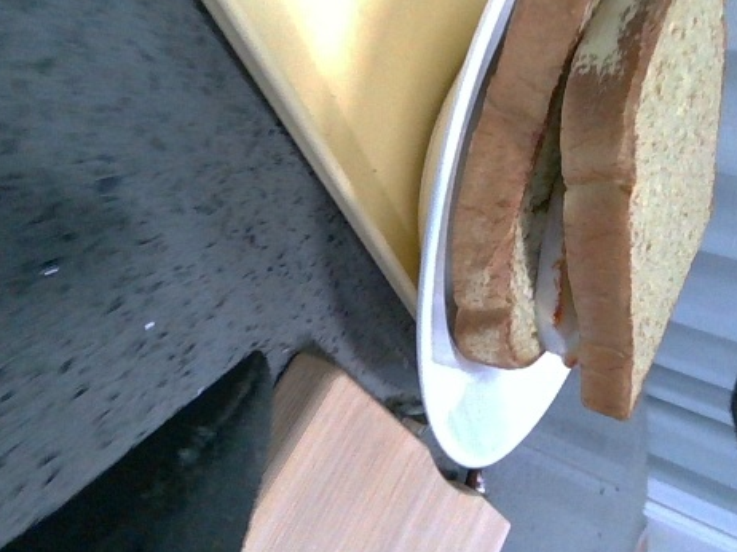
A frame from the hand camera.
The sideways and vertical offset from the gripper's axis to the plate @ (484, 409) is 1 centimeter to the right and 9 centimeters down.
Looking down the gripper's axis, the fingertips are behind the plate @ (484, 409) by 8 centimeters.
